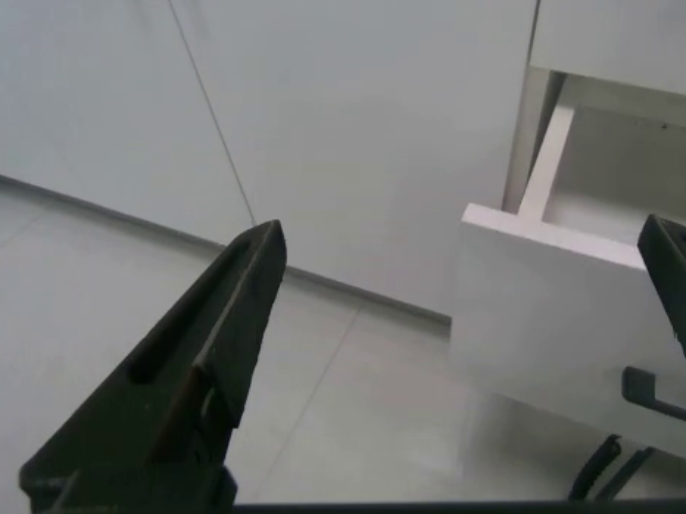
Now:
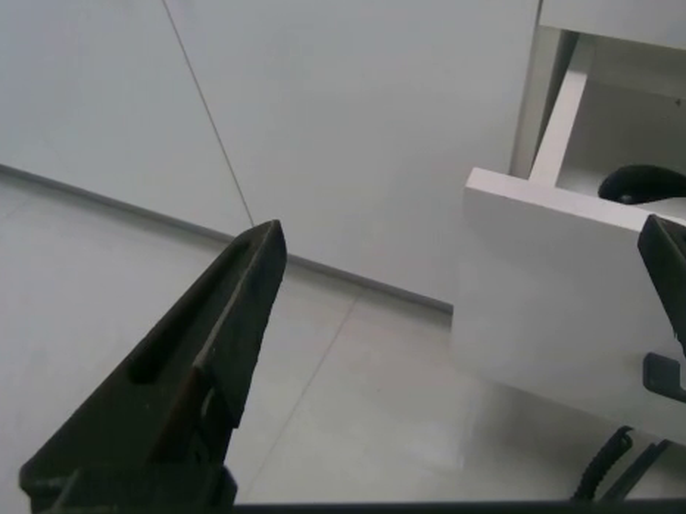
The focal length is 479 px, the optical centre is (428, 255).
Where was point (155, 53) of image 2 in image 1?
[171, 82]
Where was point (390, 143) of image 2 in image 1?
[393, 167]
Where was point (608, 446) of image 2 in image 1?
[599, 453]
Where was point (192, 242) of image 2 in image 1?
[203, 256]
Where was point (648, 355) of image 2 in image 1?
[626, 368]
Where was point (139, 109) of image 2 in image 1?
[153, 132]
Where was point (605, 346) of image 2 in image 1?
[589, 360]
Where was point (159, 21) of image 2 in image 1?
[177, 53]
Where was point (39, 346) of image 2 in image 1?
[51, 357]
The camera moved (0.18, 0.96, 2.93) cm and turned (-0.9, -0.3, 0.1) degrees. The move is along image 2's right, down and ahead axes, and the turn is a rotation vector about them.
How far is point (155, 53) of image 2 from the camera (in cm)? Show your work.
Match in image 1: (171, 82)
Lens distortion: small
Without the rotation = (171, 82) rotated by (0.9, 0.3, -0.1) degrees = (172, 74)
Parallax in y = 74 − 53 = 21 px
Pixels from centre = 74 − 255 = -181 px
Depth = (focal length × move down − pixels from centre × move ahead) / parallax = (479 × 0.96 − (-181) × 2.93) / 21 = (459.84 − (-530.33)) / 21 = 990.17 / 21 = 47.2 cm
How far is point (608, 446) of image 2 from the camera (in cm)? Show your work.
Match in image 1: (599, 453)
Lens distortion: small
Without the rotation = (599, 453) rotated by (0.9, 0.3, -0.1) degrees = (601, 444)
Parallax in x = 601 − 608 = -7 px, too small to triangulate
Depth ≈ 53.5 cm
